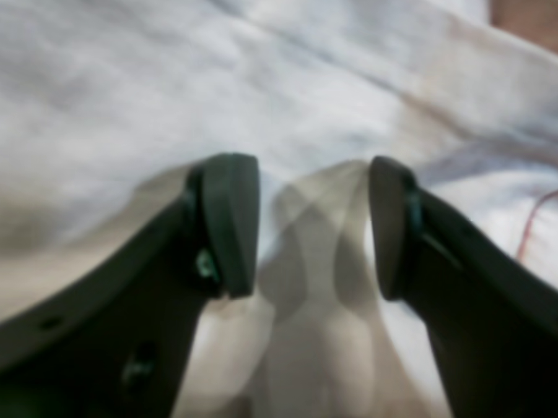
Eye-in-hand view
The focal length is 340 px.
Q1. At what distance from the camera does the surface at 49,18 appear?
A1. 116 millimetres.

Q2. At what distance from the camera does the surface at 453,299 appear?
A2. 70 millimetres.

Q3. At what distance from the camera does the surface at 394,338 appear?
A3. 120 millimetres.

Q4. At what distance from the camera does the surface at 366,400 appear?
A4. 121 millimetres.

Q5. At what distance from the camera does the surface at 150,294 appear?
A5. 74 millimetres.

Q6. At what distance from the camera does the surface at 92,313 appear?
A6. 60 millimetres.

